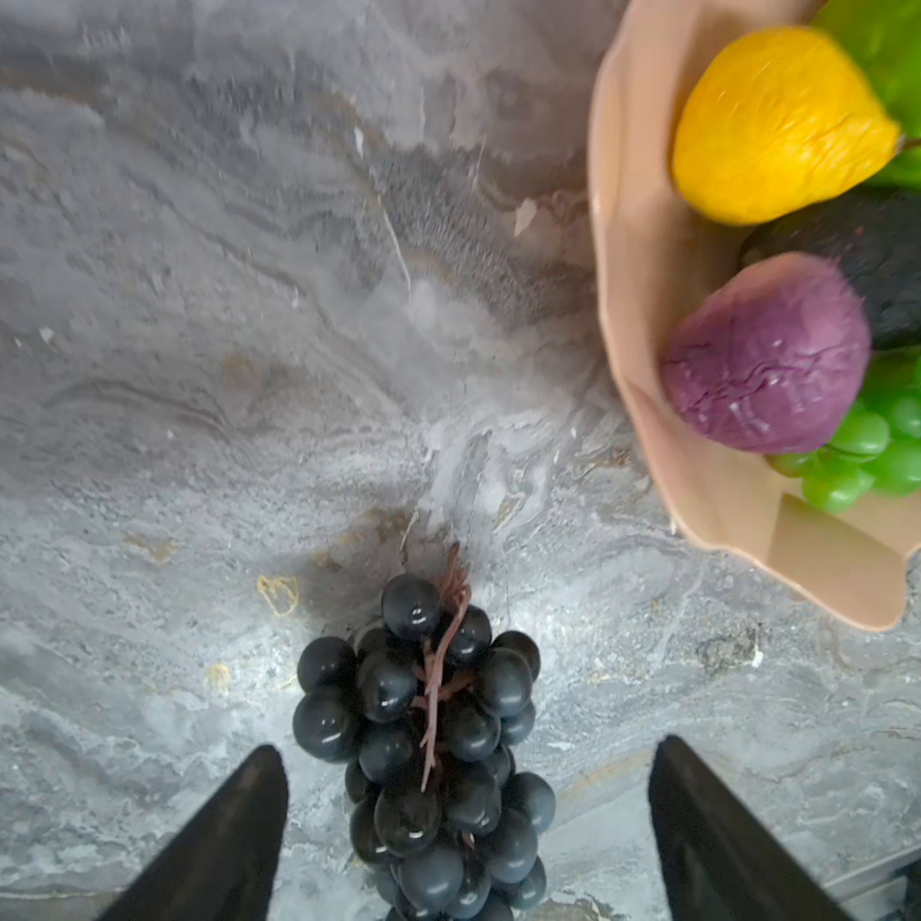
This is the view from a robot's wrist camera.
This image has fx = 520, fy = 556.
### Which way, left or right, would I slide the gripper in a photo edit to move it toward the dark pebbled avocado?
Right

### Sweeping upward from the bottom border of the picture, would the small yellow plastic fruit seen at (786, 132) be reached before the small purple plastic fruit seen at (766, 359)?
No

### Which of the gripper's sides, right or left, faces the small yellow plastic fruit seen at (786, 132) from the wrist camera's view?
Right

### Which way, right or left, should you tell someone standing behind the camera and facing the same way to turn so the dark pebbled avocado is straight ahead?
Right

